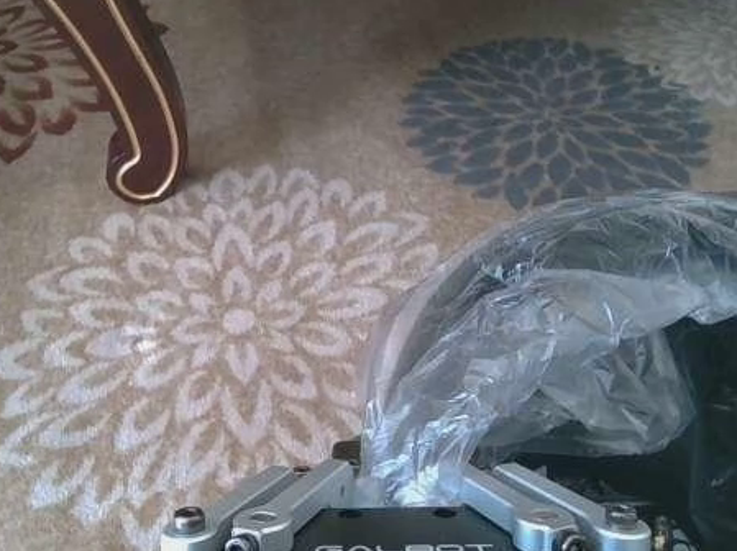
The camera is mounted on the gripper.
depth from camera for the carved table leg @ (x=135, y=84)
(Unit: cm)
Estimated at 62.5 cm.

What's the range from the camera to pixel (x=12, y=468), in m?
Estimated at 0.513 m.

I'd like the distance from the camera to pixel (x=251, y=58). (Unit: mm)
I'd say 923 mm.

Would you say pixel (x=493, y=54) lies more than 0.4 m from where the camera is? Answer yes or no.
Yes.

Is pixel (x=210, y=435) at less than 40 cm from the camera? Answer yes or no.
No.

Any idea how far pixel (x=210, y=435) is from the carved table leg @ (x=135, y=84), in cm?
About 34.4 cm apart.

